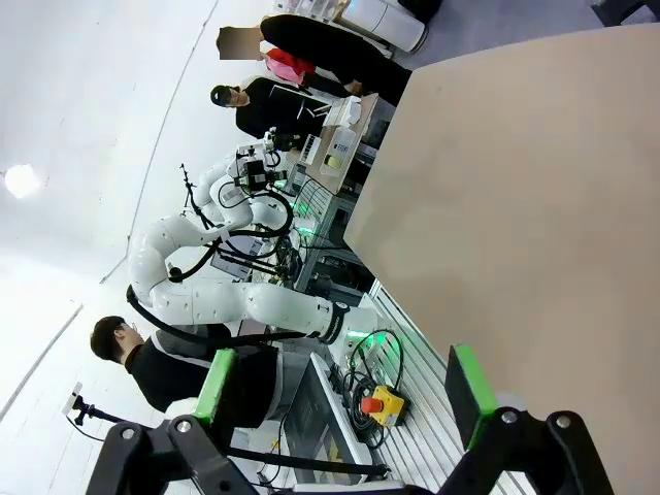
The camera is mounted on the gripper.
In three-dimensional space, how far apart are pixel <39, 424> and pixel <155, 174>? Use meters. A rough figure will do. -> I'd say 2.91 meters.
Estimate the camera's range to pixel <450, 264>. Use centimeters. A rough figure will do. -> Somewhere near 64 centimeters.
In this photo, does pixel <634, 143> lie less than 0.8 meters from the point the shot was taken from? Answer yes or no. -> Yes.
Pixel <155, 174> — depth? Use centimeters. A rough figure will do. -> About 376 centimeters.
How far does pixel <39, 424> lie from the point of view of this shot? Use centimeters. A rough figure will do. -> Depth: 154 centimeters.
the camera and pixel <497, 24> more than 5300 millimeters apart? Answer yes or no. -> No.
